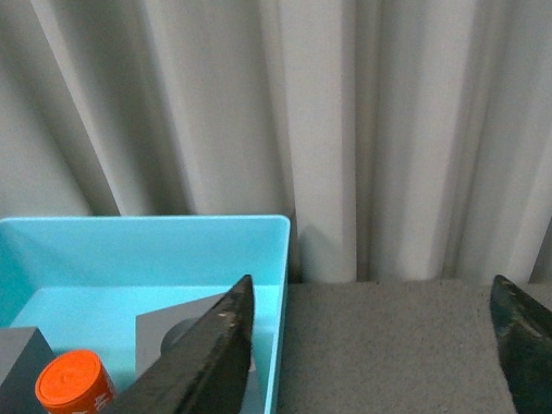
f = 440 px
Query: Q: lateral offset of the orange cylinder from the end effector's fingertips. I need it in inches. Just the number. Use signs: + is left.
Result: 7.9
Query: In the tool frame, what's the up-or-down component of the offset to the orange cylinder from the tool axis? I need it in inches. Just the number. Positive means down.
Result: 8.6
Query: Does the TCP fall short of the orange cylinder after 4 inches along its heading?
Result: Yes.
